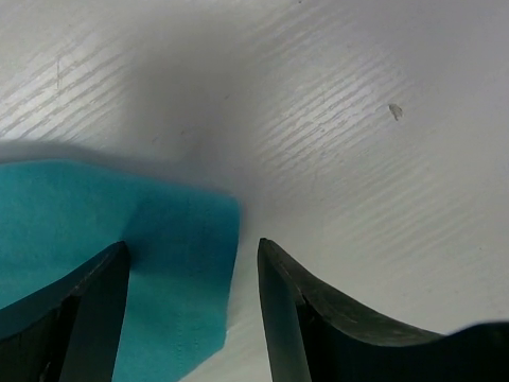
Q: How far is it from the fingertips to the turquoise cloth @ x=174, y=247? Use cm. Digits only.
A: 1.3
